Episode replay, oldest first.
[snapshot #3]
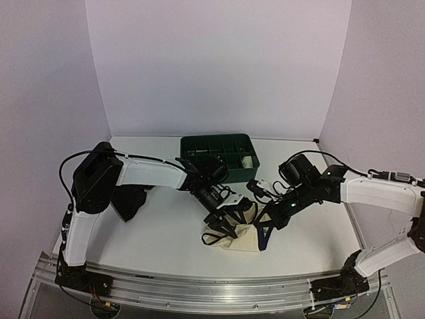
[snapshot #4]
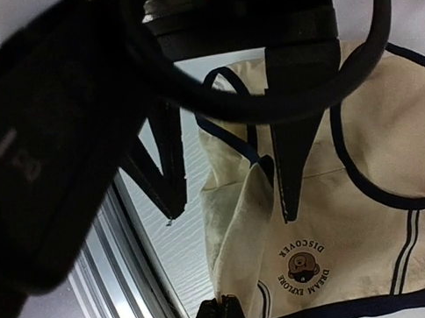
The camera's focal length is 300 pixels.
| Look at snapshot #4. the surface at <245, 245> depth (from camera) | 0.11 metres. |
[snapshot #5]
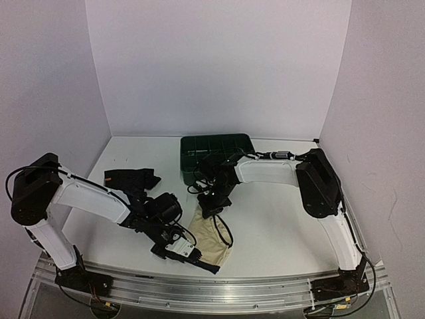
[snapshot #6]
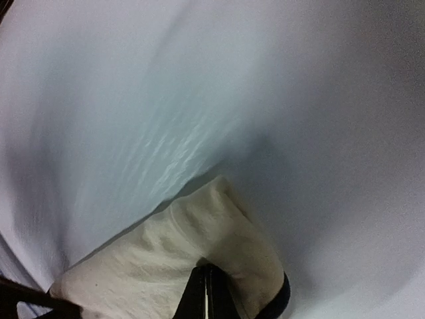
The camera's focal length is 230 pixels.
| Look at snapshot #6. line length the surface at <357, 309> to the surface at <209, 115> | 0.12 metres. |
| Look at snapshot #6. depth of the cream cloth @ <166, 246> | 0.10 metres. |
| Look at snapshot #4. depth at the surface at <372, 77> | 0.20 metres. |
